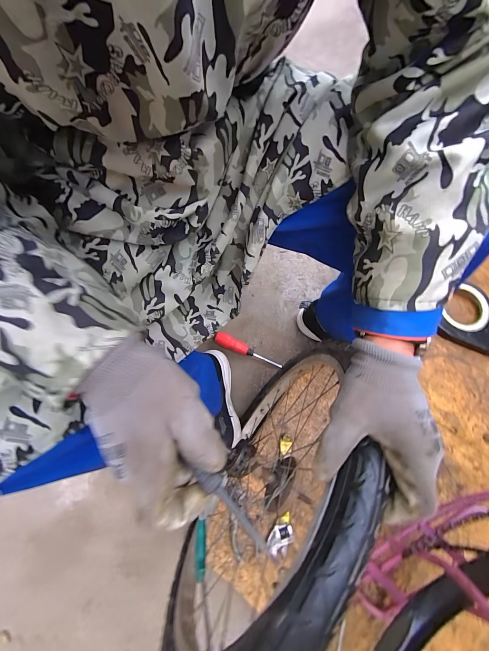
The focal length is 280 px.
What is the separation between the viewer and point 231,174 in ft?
1.08

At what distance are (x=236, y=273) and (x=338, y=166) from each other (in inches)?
7.99

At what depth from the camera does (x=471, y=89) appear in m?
0.20

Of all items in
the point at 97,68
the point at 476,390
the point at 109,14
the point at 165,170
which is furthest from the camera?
the point at 476,390

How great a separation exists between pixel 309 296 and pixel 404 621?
2.160 ft

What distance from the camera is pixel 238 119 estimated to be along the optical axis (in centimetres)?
28.2

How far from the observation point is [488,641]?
53.7cm

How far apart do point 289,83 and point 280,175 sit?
0.11 meters

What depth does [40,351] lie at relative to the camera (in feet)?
0.59

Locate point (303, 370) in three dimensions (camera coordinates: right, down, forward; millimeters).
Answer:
(112, 86, 522)

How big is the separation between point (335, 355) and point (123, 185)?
0.34 metres

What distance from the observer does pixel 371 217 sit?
243 millimetres

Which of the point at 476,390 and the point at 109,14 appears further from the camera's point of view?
the point at 476,390

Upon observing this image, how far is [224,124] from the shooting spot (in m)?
0.27

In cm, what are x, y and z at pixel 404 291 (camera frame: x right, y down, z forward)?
(13.6, -2.9, 23.3)

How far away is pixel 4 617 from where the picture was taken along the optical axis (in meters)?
0.54

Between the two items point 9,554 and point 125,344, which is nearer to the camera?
point 125,344

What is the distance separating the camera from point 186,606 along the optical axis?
37.2 centimetres

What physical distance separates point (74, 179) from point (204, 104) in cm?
18.2

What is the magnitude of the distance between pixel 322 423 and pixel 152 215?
0.58 meters

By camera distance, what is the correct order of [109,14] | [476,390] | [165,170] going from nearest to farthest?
[109,14], [165,170], [476,390]

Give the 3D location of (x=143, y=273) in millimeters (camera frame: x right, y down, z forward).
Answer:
(-136, -69, 370)

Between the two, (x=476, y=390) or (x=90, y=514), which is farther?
(x=476, y=390)
